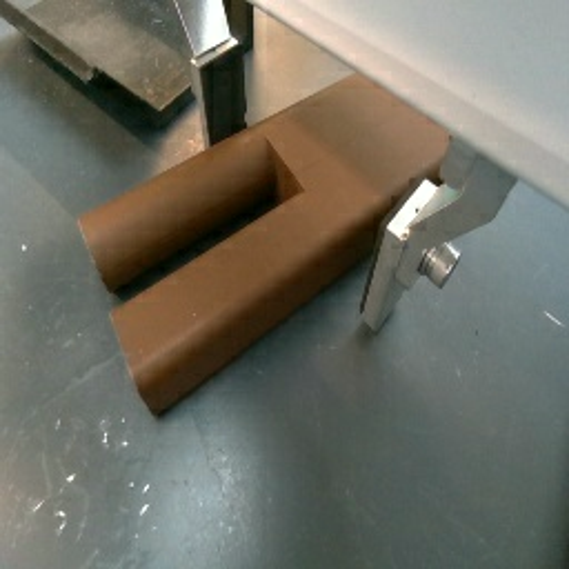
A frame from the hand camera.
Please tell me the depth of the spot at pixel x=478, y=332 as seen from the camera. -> 13.6 cm
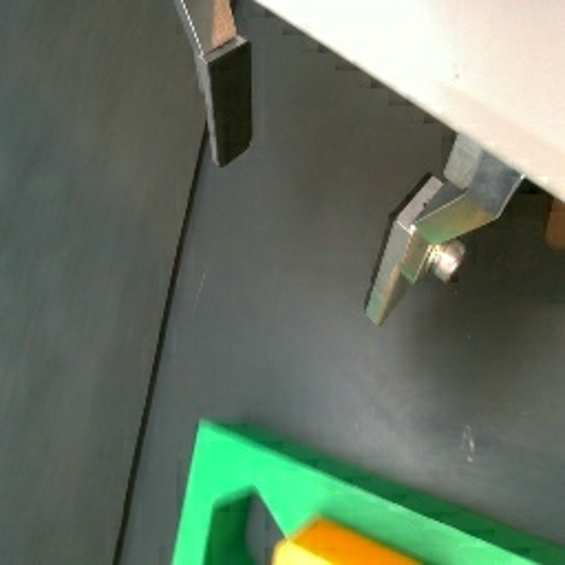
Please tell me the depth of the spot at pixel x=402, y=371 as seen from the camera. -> 21.6 cm
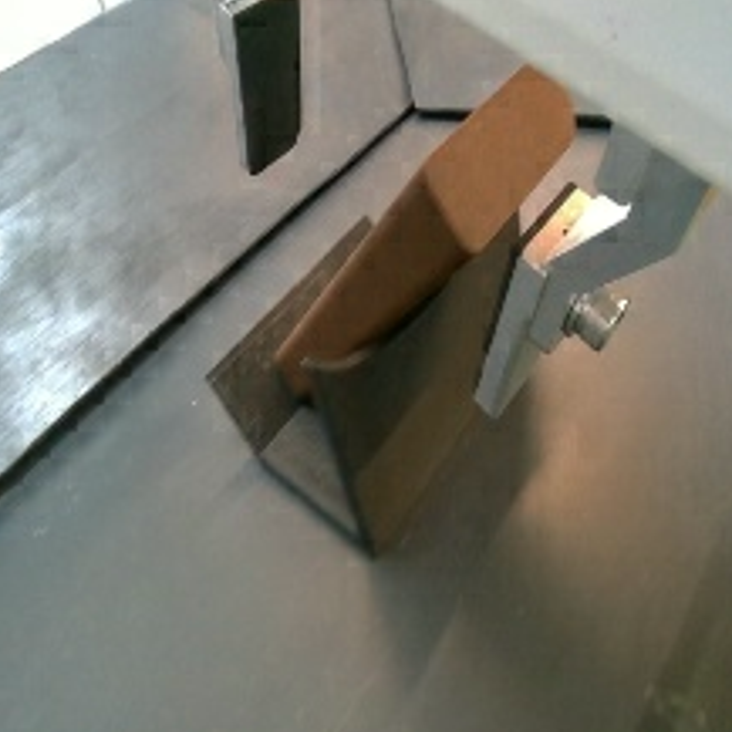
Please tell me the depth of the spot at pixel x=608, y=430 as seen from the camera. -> 21.9 cm
